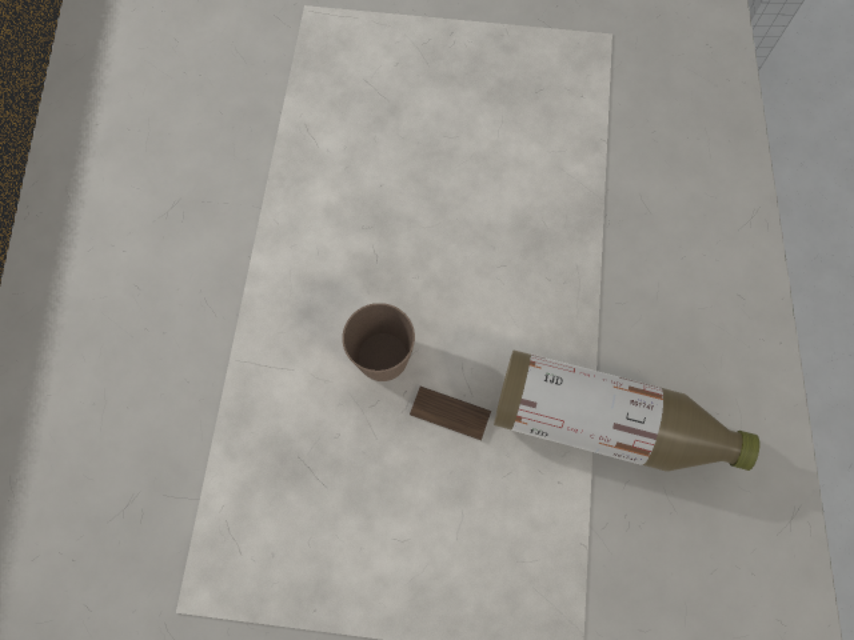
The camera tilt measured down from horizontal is 71 degrees.
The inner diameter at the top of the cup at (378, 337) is 5.7 cm.
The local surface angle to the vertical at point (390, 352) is 90 degrees.
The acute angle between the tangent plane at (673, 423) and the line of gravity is 87 degrees.
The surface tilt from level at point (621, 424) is 23 degrees.
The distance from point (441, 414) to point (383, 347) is 8.0 cm.
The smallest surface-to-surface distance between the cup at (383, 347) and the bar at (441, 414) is 2.0 cm.
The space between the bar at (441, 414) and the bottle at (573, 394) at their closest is 0.4 cm.
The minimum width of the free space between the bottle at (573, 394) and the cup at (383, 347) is 8.0 cm.
